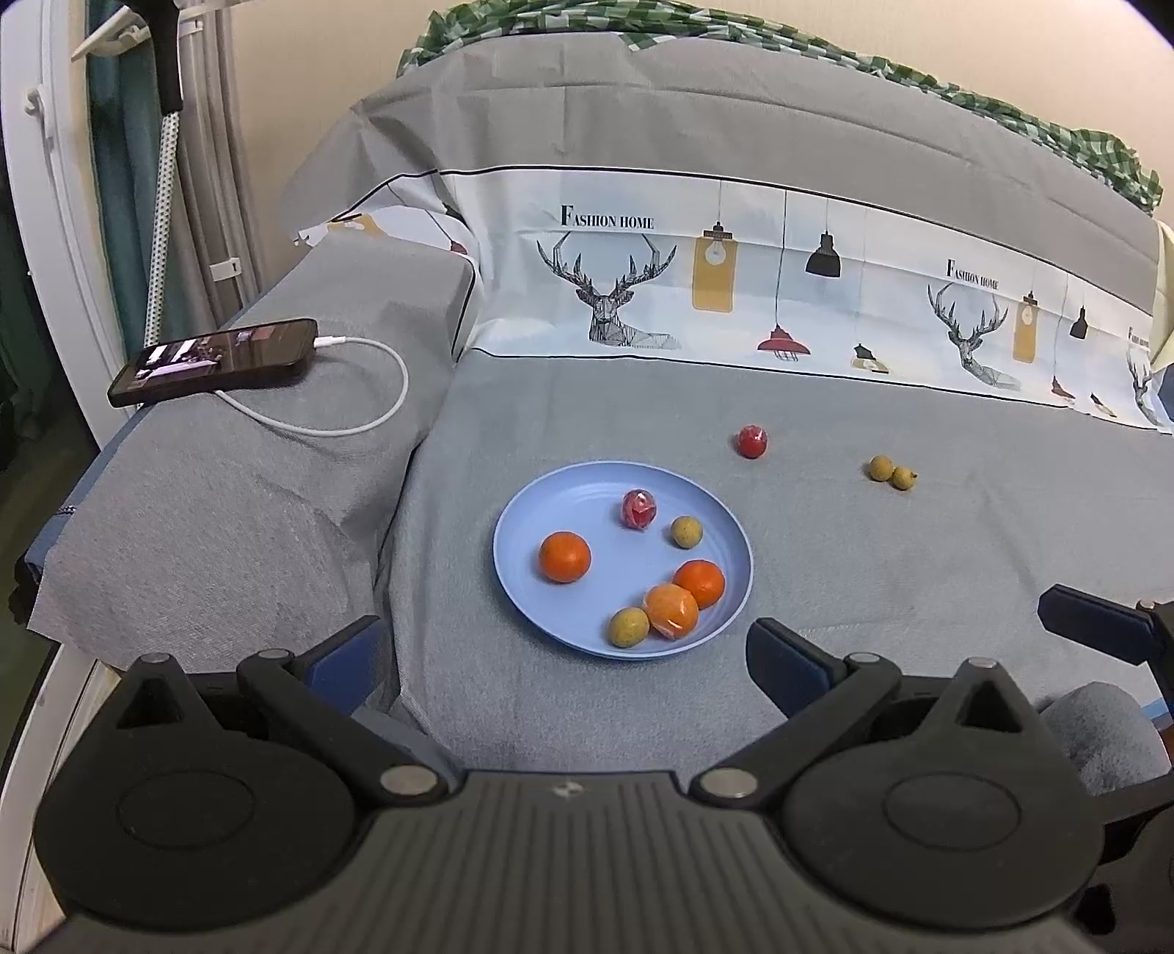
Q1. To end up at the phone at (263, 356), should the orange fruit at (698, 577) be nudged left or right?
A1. Left

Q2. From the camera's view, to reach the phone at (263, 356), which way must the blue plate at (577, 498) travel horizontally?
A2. Left

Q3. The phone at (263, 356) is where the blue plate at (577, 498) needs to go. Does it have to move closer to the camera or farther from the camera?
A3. Closer

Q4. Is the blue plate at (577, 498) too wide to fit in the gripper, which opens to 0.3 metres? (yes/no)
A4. No

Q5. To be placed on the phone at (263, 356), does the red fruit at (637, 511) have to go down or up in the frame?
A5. Up

